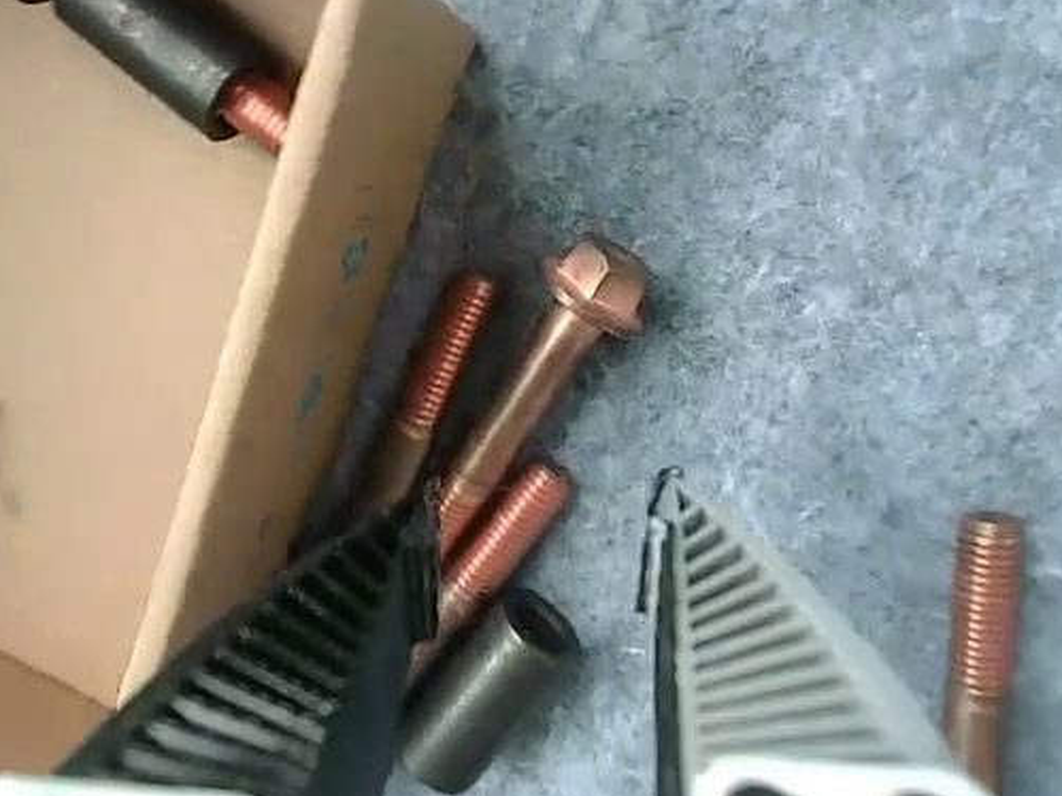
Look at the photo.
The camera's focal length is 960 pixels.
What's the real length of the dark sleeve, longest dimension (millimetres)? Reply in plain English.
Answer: I'd say 38 millimeters.
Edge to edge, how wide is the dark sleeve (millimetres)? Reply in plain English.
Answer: I'd say 17 millimeters.
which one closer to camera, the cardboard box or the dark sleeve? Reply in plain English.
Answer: The cardboard box sits closer.
